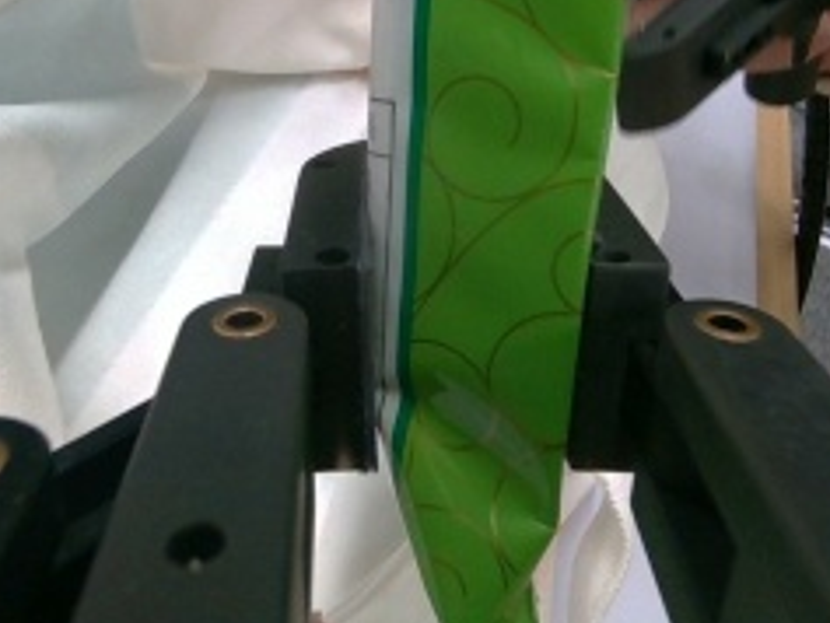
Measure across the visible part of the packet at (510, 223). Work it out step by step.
Physical span ≈ 2.3 cm
Edges: (372, 218), (589, 227)
Span in pixels = √((589 − 372)² + (227 − 218)²) = 217 px
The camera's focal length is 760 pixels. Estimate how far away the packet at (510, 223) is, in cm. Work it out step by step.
Distance from the camera = focal length × physical span ÷ span in pixels = 760 × 2.3 ÷ 217 = 8.1 cm
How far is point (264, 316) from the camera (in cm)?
7.8
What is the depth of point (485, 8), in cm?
7.2
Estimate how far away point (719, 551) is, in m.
0.07
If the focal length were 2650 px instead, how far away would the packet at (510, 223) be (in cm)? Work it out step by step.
Distance from the camera = focal length × physical span ÷ span in pixels = 2650 × 2.3 ÷ 217 = 28.1 cm
